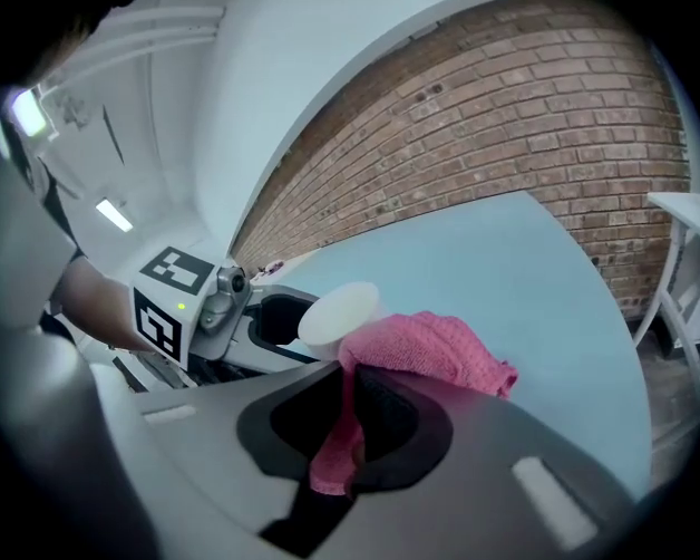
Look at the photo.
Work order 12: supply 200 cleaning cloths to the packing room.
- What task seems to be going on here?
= Someone seems to be using two hand-held grippers to wipe a white dish with a cloth.
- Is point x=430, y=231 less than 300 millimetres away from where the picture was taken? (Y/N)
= N
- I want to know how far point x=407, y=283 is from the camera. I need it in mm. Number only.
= 284
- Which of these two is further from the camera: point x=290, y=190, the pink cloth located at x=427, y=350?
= point x=290, y=190
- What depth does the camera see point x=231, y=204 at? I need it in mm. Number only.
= 1568
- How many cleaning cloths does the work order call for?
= The work order calls for 200 cleaning cloths.
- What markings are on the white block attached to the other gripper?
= Black and white square markers
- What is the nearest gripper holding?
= A pink cloth
